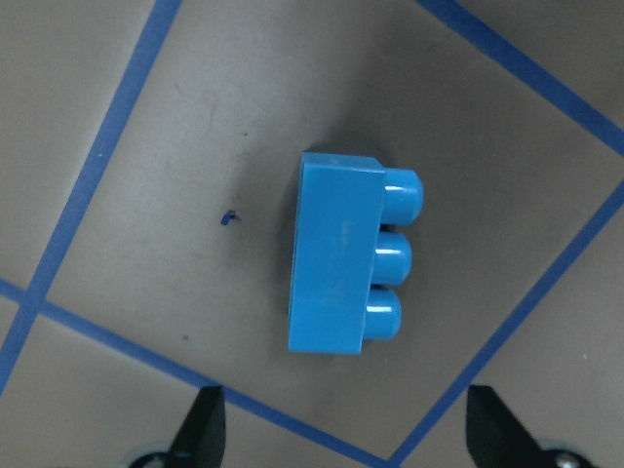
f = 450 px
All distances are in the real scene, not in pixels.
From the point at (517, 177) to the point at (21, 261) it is 26cm.
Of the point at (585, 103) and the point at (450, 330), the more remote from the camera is the point at (450, 330).
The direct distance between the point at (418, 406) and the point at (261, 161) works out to 18cm.
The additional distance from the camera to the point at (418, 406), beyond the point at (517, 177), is 5cm.
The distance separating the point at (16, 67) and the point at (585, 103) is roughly 27cm.
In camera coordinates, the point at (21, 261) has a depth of 24cm.
